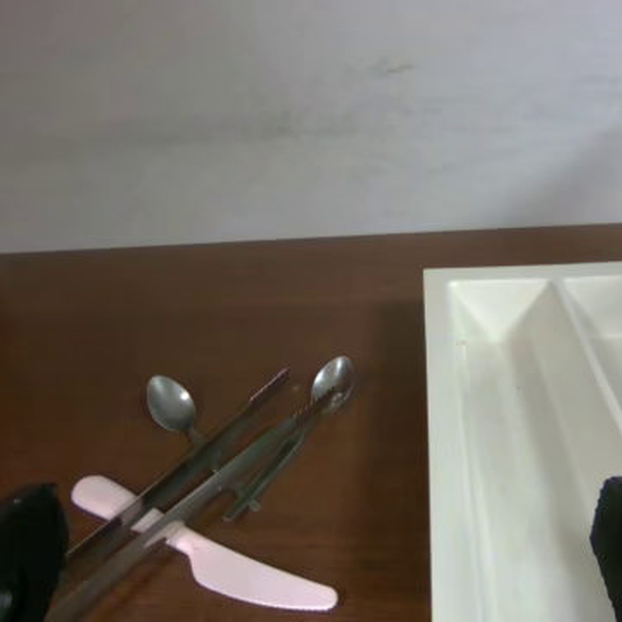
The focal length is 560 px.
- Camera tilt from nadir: 60°
